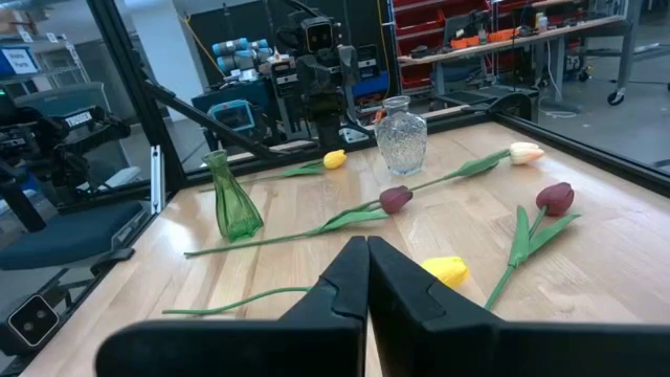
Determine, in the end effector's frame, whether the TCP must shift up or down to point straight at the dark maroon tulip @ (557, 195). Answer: down
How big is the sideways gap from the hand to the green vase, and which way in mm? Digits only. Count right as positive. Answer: -156
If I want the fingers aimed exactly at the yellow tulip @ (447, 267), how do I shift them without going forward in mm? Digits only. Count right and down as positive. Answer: (90, 118)
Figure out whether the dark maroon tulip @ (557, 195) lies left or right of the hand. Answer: right
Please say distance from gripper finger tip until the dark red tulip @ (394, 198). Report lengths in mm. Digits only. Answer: 367
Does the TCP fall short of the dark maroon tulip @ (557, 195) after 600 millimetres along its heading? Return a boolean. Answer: False
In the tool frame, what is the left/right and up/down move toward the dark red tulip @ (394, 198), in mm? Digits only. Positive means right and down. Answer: (69, 120)
